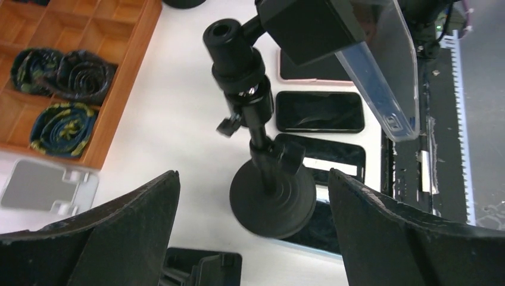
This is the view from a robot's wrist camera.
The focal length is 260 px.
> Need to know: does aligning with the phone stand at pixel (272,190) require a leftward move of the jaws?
no
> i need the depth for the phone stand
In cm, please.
31.7
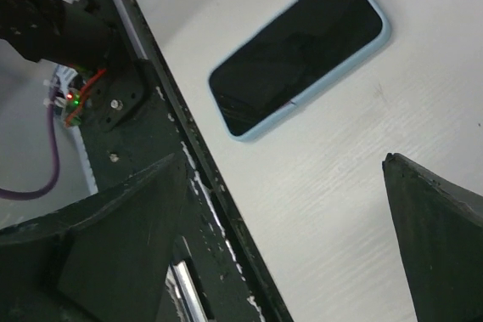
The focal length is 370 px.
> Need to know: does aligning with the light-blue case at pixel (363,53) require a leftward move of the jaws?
no
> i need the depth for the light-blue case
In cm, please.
26.0
